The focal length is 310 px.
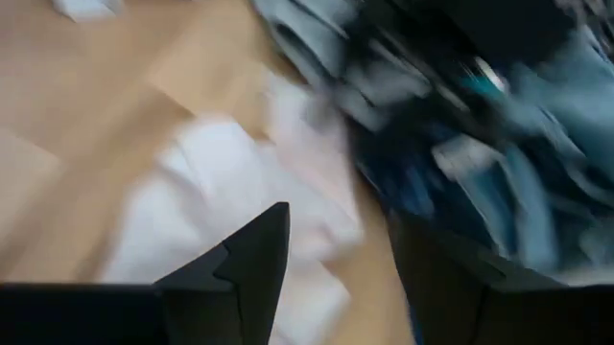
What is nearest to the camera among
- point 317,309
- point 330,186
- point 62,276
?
point 62,276

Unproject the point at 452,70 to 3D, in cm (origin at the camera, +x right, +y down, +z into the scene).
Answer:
(9.4, -6.6, 19.9)

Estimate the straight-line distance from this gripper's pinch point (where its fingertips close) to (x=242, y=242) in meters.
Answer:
0.043

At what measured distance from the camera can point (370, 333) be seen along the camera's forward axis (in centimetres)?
26.0

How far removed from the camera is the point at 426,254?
7.7 centimetres

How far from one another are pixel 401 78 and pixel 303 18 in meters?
0.125

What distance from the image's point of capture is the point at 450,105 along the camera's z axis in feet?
0.674

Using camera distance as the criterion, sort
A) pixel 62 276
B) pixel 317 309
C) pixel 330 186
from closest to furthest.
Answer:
pixel 62 276 < pixel 317 309 < pixel 330 186

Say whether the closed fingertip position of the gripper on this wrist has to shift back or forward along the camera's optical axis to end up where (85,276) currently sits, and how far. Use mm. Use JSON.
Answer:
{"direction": "forward", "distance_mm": 45}

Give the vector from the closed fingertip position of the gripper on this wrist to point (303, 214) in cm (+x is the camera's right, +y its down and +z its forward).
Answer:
(-1.3, 1.5, 14.8)

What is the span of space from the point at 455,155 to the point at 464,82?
0.082 metres

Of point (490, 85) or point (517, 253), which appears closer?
point (490, 85)

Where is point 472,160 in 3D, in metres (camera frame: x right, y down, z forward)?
(0.142, -0.011, 0.263)

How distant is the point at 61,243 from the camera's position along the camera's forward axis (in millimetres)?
152

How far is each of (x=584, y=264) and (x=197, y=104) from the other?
35.1cm

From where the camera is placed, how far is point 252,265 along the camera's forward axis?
6.6 centimetres

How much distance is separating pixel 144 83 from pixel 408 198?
229 millimetres

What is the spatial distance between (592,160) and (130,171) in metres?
0.341

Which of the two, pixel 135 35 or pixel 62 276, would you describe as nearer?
pixel 62 276

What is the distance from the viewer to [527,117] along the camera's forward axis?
0.867 ft

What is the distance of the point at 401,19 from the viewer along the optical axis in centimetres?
19.0

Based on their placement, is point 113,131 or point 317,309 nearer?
point 113,131

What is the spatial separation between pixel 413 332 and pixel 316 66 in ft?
0.871

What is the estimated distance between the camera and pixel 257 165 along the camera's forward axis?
9.64 inches

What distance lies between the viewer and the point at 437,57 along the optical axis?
196mm

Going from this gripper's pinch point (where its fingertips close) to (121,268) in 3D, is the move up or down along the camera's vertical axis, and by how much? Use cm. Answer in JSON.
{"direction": "down", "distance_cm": 3.2}

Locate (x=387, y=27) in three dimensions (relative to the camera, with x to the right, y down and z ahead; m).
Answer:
(0.050, -0.090, 0.191)
